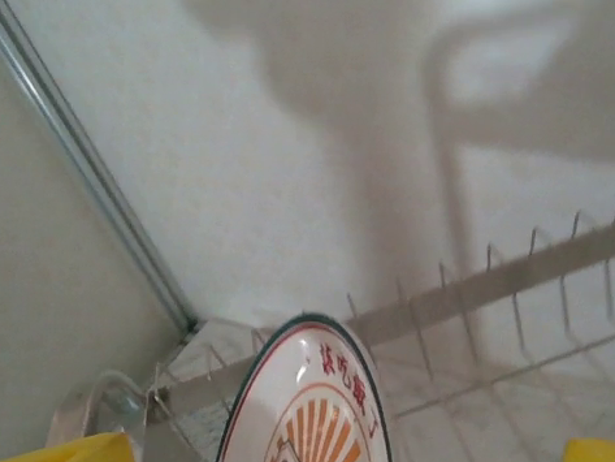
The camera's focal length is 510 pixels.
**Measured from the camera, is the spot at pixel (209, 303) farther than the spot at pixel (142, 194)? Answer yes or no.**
Yes

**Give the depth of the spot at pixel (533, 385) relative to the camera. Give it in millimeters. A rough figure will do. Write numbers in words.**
Six hundred four millimetres

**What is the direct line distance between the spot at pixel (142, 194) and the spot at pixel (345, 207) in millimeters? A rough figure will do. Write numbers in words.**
Three hundred sixty-seven millimetres

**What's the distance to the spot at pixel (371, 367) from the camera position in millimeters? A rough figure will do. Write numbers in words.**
One hundred sixty-six millimetres

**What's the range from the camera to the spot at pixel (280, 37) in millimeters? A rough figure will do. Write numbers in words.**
Four hundred seventy-two millimetres

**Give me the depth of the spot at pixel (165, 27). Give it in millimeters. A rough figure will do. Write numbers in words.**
Five hundred forty-four millimetres

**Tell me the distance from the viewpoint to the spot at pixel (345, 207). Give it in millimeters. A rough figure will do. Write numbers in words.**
Five hundred seventy-two millimetres

